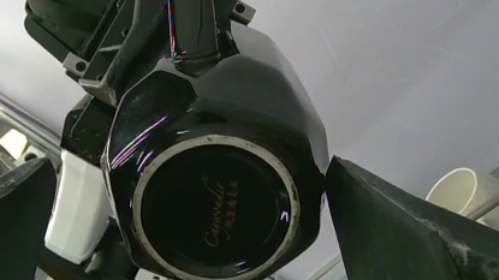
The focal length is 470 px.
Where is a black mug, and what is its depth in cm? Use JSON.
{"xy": [217, 150], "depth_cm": 12.4}
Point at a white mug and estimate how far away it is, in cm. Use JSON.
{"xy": [462, 189], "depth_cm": 55.4}
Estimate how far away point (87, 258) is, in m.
0.550
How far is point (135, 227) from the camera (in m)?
0.131
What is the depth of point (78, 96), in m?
0.842
